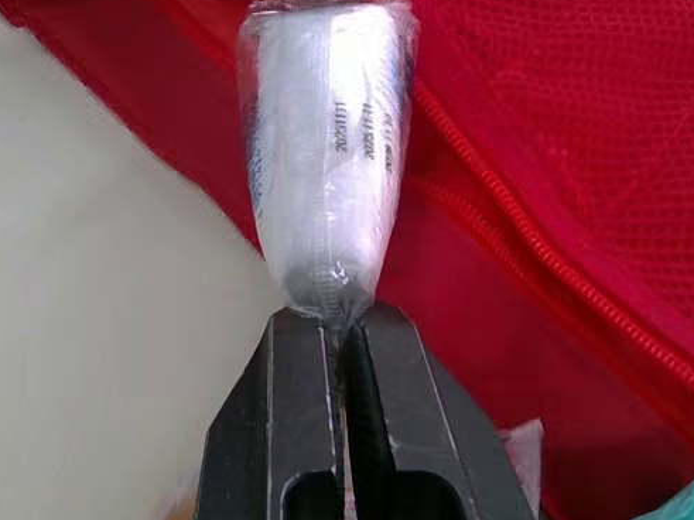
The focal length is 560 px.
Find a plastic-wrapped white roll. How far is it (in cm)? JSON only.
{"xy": [325, 68], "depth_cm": 9.5}
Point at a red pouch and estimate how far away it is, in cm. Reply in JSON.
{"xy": [554, 255], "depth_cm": 10.7}
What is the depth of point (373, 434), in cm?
6.4
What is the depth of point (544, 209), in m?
0.113
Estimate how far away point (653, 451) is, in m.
0.107
